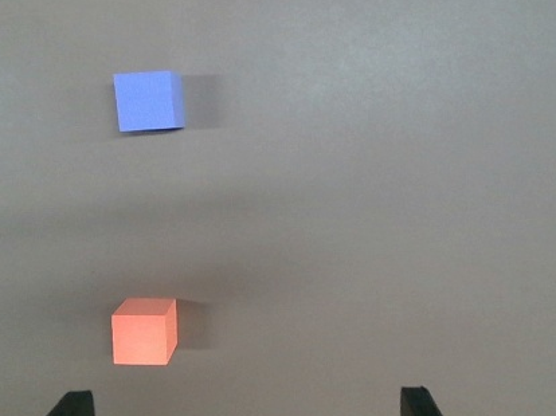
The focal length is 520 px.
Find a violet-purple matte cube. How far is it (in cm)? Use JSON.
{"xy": [148, 101], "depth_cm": 54.4}
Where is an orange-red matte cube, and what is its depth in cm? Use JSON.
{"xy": [144, 330], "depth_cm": 58.8}
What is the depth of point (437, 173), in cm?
61.2
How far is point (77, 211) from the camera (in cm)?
62.4
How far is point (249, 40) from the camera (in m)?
0.587
